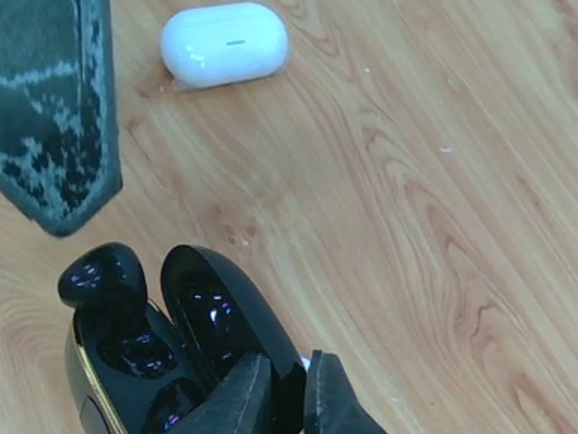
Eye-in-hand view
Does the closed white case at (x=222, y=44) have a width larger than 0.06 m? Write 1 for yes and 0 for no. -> 0
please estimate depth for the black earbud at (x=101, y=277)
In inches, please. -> 5.4 in
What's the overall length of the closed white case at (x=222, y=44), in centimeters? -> 6.7 cm
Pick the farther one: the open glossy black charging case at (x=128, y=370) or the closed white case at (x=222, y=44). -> the closed white case
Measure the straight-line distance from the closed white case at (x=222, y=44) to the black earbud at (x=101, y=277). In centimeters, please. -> 21.8 cm
